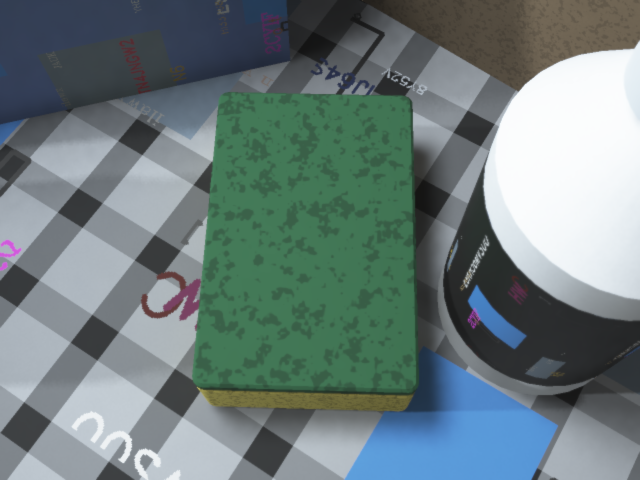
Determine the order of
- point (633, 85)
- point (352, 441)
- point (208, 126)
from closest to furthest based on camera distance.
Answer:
point (633, 85), point (352, 441), point (208, 126)

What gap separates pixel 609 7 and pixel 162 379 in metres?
0.198

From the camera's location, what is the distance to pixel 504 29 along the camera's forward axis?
28.9 centimetres

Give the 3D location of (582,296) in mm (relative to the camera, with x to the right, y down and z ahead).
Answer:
(62, 13, 177)

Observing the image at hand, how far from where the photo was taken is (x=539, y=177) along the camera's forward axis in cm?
17.1

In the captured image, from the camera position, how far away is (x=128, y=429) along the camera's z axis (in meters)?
0.260

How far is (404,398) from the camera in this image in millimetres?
239

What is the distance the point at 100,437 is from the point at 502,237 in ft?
0.511

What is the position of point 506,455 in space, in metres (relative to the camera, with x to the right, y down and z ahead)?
(0.063, 0.073, 0.255)

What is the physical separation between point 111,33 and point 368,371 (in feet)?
0.506

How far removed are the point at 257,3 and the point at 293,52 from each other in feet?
0.139

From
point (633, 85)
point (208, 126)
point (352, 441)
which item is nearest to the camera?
point (633, 85)

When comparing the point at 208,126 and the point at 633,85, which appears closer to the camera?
the point at 633,85

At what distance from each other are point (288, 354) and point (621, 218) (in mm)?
112

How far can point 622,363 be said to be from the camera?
26.8 centimetres

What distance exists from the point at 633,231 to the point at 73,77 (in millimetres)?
218

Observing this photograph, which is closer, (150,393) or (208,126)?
(150,393)

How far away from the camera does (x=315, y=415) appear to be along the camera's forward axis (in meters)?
0.261

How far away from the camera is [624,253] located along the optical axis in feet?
0.538

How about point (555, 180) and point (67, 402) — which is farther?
point (67, 402)

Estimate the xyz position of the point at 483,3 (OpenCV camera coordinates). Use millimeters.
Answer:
(62, -90, 286)

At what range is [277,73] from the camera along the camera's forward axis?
0.317 metres

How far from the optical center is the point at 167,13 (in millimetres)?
274
